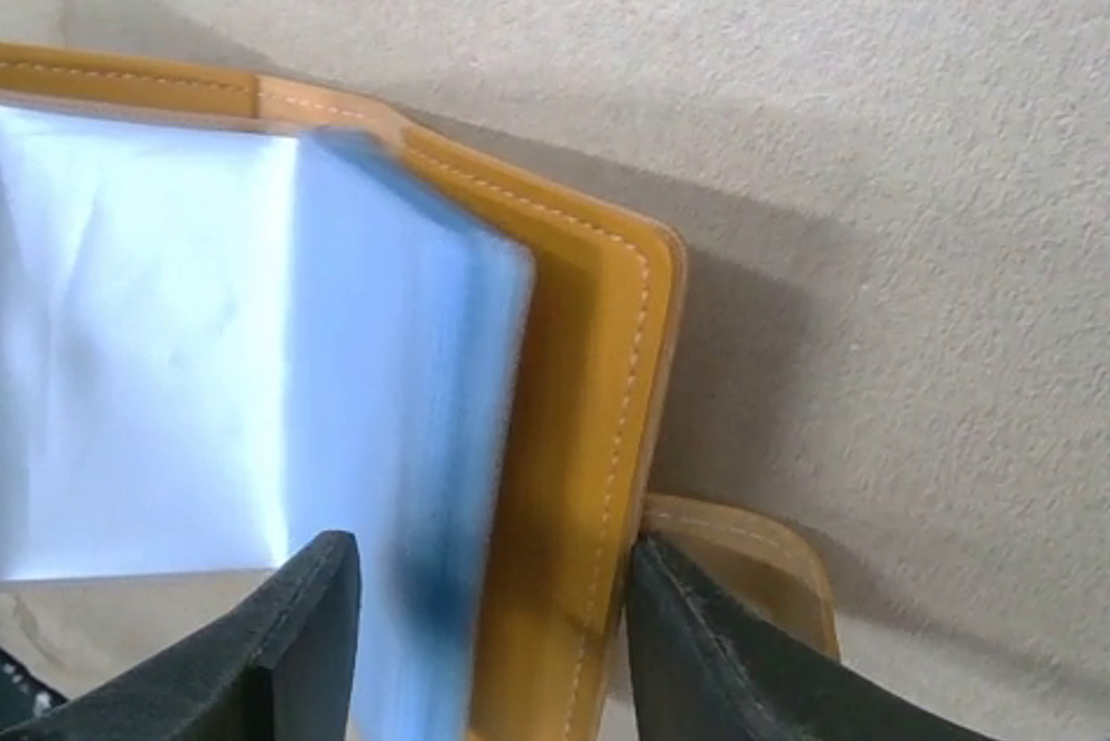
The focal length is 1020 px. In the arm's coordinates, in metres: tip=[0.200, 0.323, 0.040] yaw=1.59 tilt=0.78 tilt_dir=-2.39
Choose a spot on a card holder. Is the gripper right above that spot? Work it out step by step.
Card holder: pixel (587, 337)
Spot straight below the gripper: (489, 550)
Offset right in the image ≈ 0.015 m
Offset up in the image ≈ 0.034 m
Image right, in the arm's axes = (cos(yaw), sin(yaw)) = (cos(1.59), sin(1.59)) = (-0.019, 1.000)
Image up, in the arm's axes = (-sin(yaw), cos(yaw)) = (-1.000, -0.019)
Move = offset right × image right + offset up × image up = 0.015 × (-0.019, 1.000) + 0.034 × (-1.000, -0.019) = (-0.034, 0.014) m
Goal = tip + move = (0.200, 0.323) + (-0.034, 0.014) = (0.166, 0.337) m
Distance to move = √((-0.034)² + 0.014²) = 0.037 m
Lined up (within 0.02 m)? 0.037 ≥ 0.02, so no
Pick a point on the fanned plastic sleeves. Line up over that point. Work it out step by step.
Fanned plastic sleeves: pixel (143, 363)
Spot straight below the gripper: (489, 550)
Offset right in the image ≈ -0.070 m
Offset up in the image ≈ 0.019 m
Image right, in the arm's axes = (cos(yaw), sin(yaw)) = (cos(1.59), sin(1.59)) = (-0.019, 1.000)
Image up, in the arm's axes = (-sin(yaw), cos(yaw)) = (-1.000, -0.019)
Move = offset right × image right + offset up × image up = -0.070 × (-0.019, 1.000) + 0.019 × (-1.000, -0.019) = (-0.018, -0.070) m
Goal = tip + move = (0.200, 0.323) + (-0.018, -0.070) = (0.182, 0.253) m
Distance to move = √((-0.018)² + (-0.070)²) = 0.072 m
Already lined up (within 0.02 m)? 0.072 ≥ 0.02, so no
